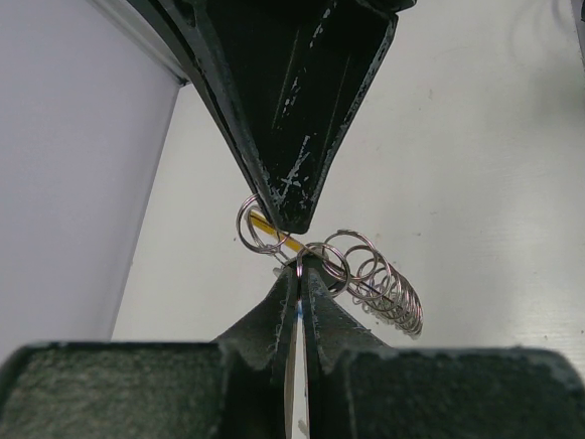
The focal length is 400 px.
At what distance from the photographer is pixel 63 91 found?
68.7 cm

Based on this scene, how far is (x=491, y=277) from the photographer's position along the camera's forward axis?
0.39m

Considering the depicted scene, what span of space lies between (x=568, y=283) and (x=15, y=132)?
2.478 ft

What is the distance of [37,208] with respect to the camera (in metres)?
0.63

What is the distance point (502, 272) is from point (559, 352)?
0.284 ft

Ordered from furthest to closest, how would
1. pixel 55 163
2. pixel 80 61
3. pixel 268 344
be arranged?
pixel 80 61, pixel 55 163, pixel 268 344

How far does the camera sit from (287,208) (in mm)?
142

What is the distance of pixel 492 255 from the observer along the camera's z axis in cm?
40.2

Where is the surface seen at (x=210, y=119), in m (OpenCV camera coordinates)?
(-0.156, -0.191, 0.764)

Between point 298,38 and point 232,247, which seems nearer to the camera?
point 298,38

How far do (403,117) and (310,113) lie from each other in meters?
0.43

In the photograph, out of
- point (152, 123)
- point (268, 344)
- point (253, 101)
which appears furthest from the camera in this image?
point (152, 123)

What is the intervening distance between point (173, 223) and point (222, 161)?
0.14 meters

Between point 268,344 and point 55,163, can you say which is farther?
point 55,163

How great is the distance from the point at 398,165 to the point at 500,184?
12.6 centimetres

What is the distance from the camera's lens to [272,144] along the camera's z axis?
5.24 inches

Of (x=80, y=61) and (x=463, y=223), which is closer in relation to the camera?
(x=463, y=223)

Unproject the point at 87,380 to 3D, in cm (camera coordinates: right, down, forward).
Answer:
(-1.7, 1.3, 3.3)

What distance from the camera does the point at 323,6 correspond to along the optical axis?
0.398ft

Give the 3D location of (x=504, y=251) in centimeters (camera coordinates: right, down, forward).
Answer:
(21.8, 3.3, 39.7)

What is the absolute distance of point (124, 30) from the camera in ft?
2.64

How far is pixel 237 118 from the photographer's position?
0.410 ft

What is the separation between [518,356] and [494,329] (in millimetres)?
396
